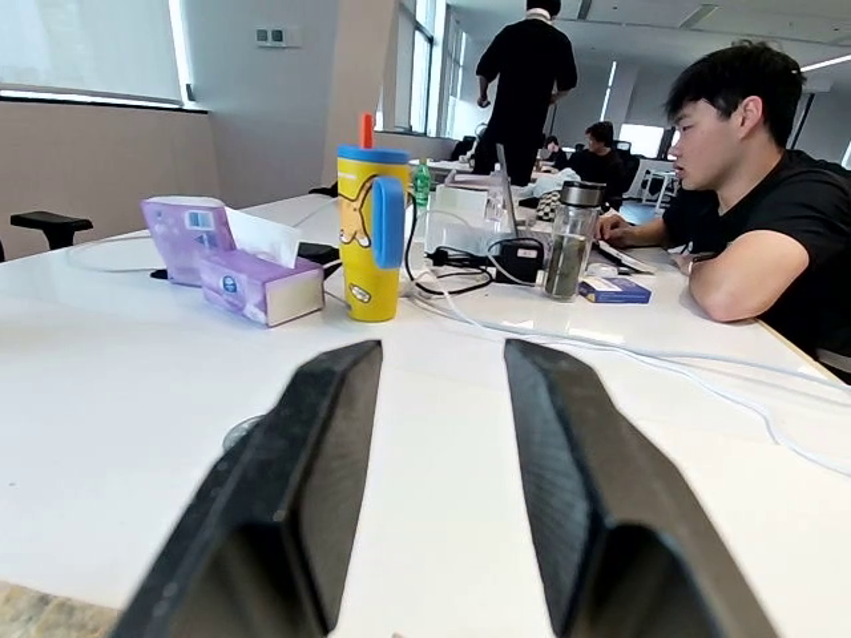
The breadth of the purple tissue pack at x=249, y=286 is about 7.3 cm.
